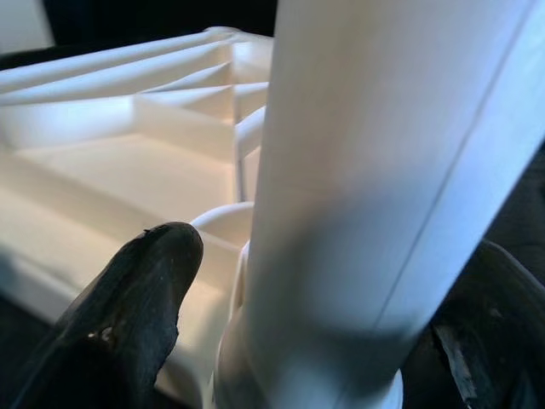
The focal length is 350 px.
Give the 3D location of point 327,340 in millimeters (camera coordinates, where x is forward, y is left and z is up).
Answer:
(61, -10, -25)

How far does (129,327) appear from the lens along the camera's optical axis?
0.202 ft

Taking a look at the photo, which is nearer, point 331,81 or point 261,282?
point 331,81

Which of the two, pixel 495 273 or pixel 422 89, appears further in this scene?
pixel 495 273

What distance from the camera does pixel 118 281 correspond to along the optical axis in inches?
2.54

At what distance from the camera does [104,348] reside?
58 millimetres

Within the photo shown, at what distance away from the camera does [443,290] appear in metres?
0.061

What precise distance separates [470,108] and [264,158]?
0.031m

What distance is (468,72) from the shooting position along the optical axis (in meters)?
0.040

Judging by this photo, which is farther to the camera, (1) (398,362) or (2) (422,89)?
(1) (398,362)

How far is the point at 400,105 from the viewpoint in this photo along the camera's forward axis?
0.043m

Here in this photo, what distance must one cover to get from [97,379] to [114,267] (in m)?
0.020

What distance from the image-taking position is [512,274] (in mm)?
66

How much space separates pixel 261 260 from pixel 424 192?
0.033 meters

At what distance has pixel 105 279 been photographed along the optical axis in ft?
0.213

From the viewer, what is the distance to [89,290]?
0.210 feet

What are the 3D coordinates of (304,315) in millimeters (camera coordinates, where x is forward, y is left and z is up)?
(61, -6, -21)

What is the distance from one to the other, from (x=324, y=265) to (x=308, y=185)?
1.4 centimetres

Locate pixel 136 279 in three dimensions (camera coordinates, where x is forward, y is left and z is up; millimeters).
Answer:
(66, 26, -15)
